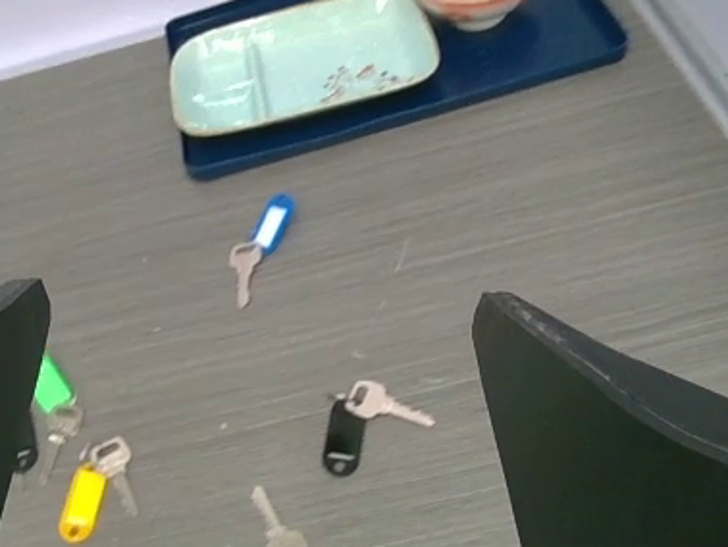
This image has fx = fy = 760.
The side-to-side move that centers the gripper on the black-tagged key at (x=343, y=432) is 4.7 centimetres right.
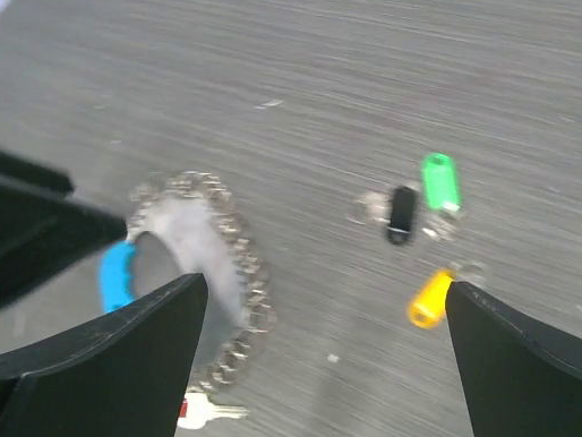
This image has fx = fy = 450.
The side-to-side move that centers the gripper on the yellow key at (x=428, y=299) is 7.1 centimetres right.
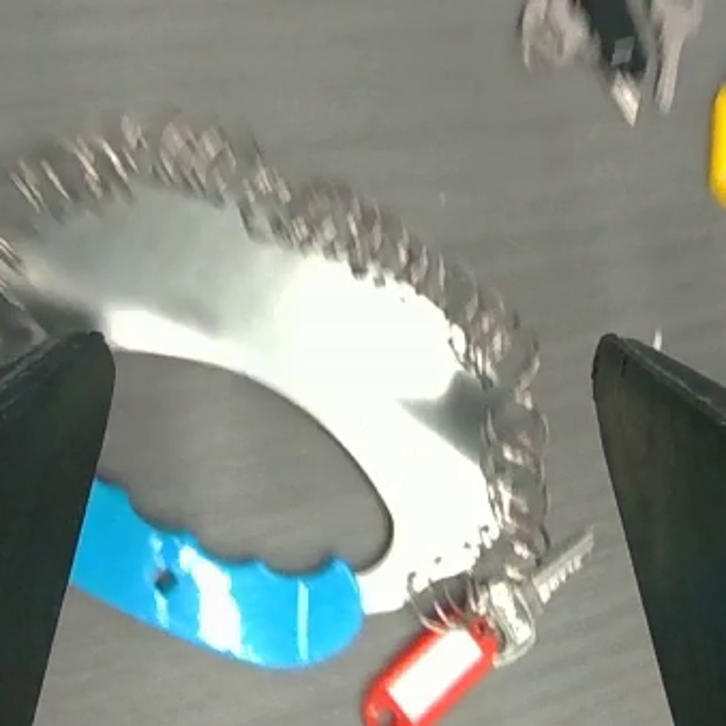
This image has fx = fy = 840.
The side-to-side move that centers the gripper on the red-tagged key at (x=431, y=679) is 2.2 centimetres right.
